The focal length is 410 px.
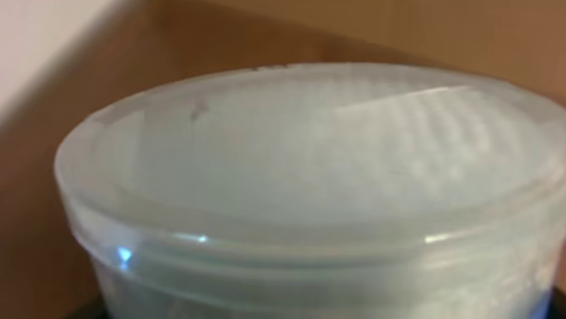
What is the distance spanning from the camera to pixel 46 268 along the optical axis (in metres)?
0.44

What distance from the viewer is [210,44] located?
60.0cm

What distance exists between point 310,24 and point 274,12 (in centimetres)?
5.9

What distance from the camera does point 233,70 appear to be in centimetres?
57.0

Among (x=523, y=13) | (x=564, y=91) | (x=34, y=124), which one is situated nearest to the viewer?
(x=523, y=13)

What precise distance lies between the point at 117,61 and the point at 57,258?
283 mm

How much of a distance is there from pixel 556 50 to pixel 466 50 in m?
0.10

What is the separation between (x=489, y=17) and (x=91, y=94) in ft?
1.69

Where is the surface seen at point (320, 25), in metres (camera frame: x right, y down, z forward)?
(0.056, -0.195, 0.592)

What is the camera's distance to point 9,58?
52.4cm

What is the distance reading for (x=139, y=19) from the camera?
2.110ft

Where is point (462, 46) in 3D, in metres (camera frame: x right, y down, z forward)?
(0.235, -0.148, 0.511)

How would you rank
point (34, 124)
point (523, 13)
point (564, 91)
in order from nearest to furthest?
point (523, 13), point (564, 91), point (34, 124)

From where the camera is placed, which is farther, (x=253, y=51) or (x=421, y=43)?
(x=253, y=51)

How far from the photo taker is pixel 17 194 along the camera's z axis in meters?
0.49

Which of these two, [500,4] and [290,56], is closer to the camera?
[500,4]

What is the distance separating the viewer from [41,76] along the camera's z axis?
1.858 feet

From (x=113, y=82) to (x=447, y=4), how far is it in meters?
0.45

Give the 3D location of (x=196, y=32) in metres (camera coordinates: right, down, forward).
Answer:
(-0.126, -0.189, 0.618)

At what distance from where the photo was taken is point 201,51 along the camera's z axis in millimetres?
595

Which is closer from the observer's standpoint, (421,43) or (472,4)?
(472,4)

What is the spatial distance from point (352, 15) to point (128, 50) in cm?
32.3

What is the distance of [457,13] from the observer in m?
0.48
